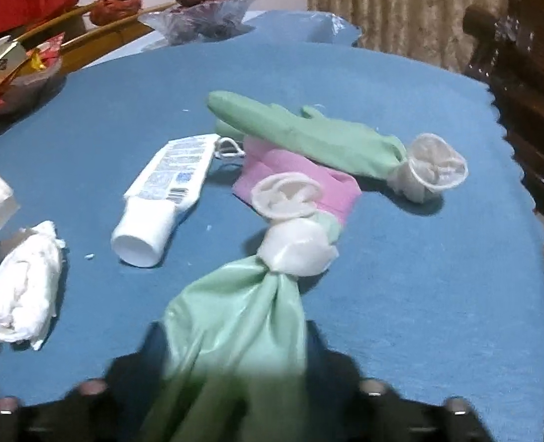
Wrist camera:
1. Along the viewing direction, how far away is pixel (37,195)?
218 mm.
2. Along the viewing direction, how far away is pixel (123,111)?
315 mm.
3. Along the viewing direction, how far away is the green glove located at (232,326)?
112 mm.
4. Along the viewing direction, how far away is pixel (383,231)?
164 mm.
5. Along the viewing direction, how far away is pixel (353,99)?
282 mm.
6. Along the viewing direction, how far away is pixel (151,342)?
93 mm.
